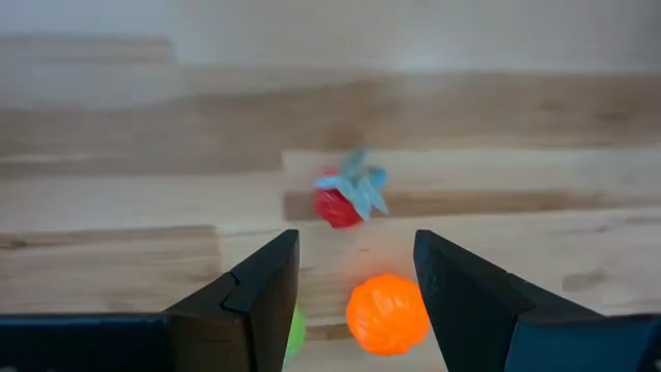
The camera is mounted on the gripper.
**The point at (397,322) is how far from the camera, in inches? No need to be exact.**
8 in

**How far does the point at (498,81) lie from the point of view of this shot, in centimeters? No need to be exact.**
18 cm

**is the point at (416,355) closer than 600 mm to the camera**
yes

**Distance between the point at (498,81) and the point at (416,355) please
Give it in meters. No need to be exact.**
0.22 m

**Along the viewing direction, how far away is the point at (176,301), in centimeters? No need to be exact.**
22 cm

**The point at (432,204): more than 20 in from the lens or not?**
no

